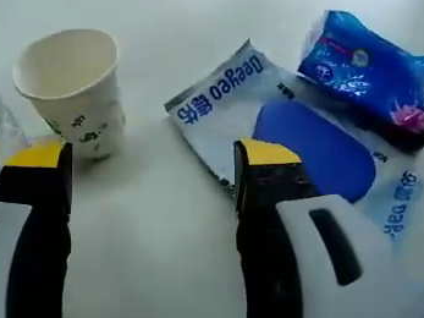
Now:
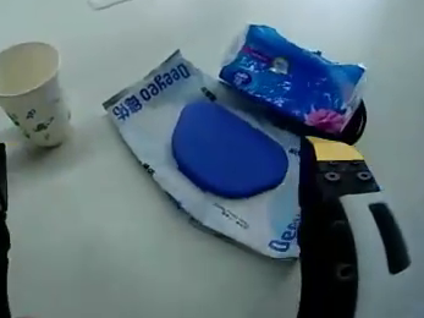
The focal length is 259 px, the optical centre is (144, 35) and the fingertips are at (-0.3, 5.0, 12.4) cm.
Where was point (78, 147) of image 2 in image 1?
[135, 158]
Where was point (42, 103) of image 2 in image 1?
[93, 107]
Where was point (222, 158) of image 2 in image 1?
[311, 167]
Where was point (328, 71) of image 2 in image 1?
[408, 64]
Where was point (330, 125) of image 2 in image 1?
[415, 123]
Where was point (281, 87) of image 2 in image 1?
[363, 82]
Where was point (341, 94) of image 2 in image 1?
[423, 90]
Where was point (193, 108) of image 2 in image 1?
[272, 107]
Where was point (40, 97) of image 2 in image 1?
[92, 99]
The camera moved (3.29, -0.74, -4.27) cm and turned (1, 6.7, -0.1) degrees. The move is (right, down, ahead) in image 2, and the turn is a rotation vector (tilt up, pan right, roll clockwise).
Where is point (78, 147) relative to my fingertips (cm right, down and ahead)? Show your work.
In image 1: (135, 158)
Lens distortion: too large to triangulate
Estimated depth ≈ 21.8 cm
Right of the camera ≈ -6.1 cm
Down from the camera ≈ 10.3 cm
From the fingertips = (right, down, depth) - fingertips = (-6.1, 10.3, 21.8) - (-0.3, 5.0, 12.4) = (-5.8, 5.3, 9.4) cm
Between the fingers? no
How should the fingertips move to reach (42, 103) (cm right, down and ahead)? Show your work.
In image 1: (93, 107)
Lens distortion: too large to triangulate
Estimated depth ≈ 18.3 cm
Right of the camera ≈ -7.9 cm
Down from the camera ≈ 5.2 cm
From the fingertips = (right, down, depth) - fingertips = (-7.9, 5.2, 18.3) - (-0.3, 5.0, 12.4) = (-7.6, 0.2, 5.9) cm
Between the fingers? no
